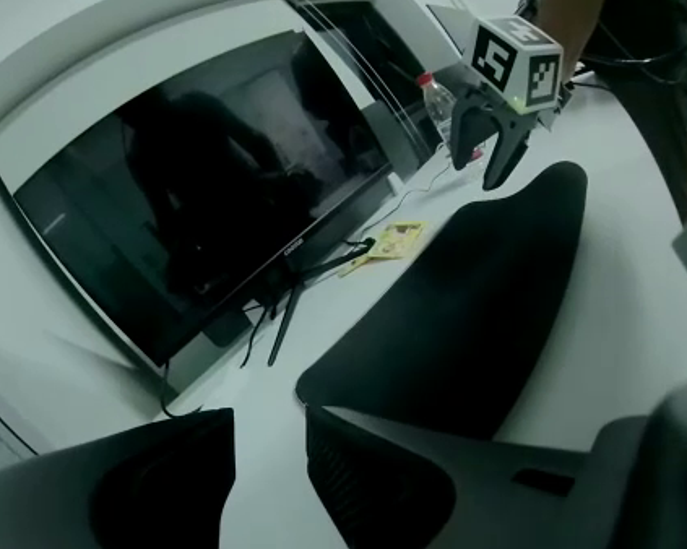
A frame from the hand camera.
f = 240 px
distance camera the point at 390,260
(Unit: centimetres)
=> ~41.3 centimetres
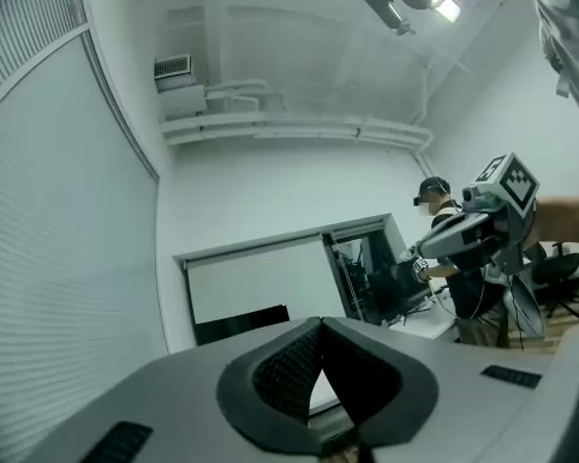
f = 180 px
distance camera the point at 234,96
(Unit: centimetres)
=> ~149.7 centimetres
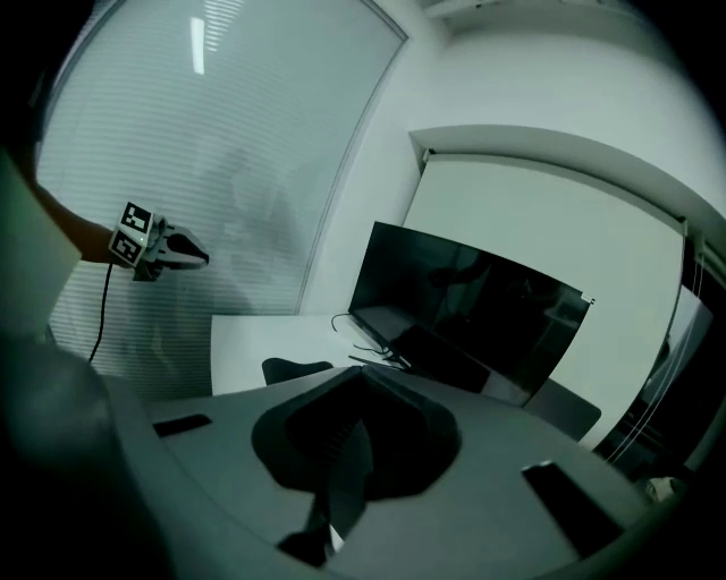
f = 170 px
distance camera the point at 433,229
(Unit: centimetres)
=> ~78.4 centimetres
